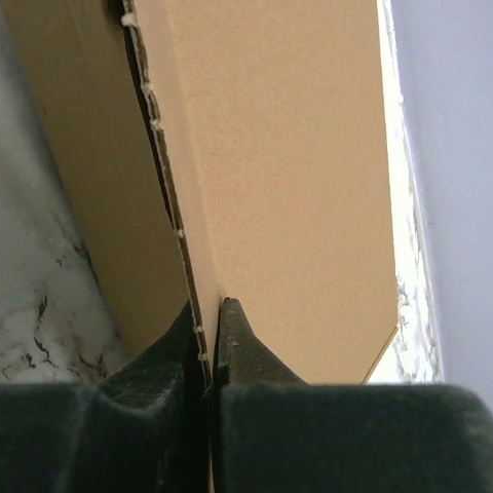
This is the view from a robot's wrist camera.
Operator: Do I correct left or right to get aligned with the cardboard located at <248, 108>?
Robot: right
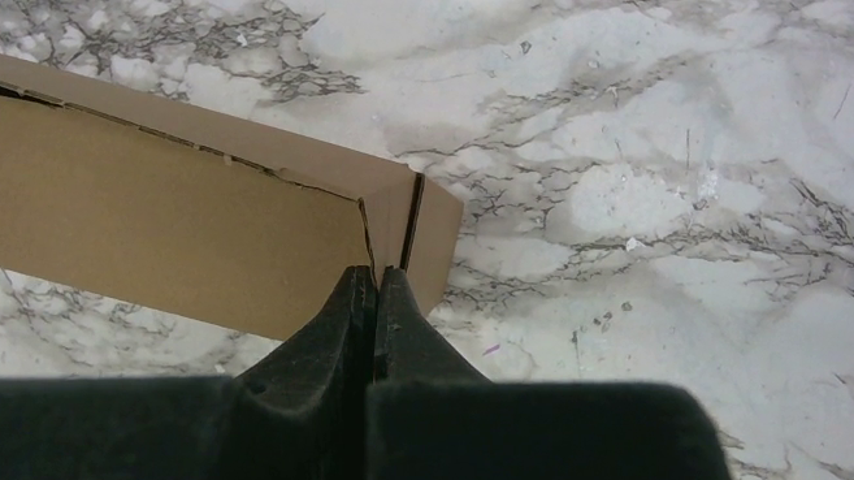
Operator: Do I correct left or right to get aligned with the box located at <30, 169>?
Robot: left
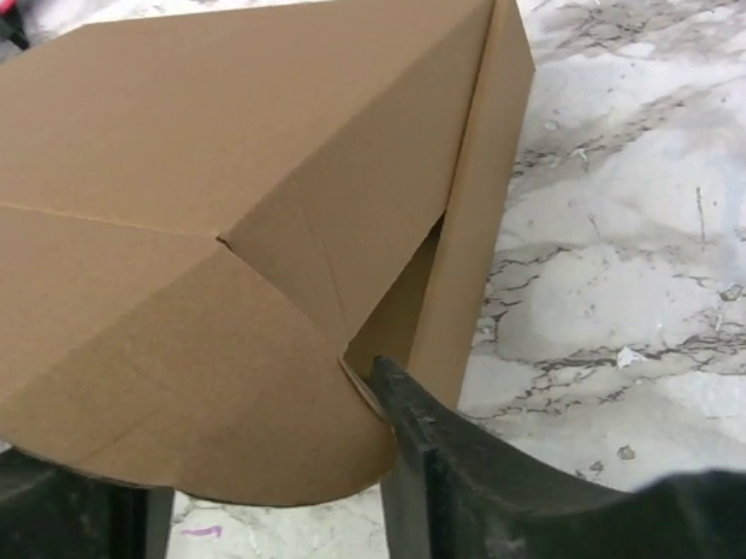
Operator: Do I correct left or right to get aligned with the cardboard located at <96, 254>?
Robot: left
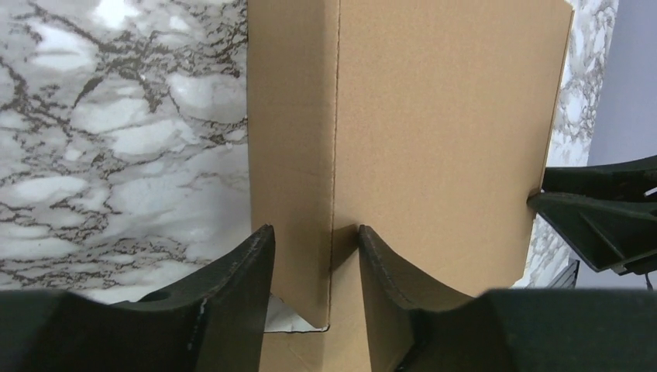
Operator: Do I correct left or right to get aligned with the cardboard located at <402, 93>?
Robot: right
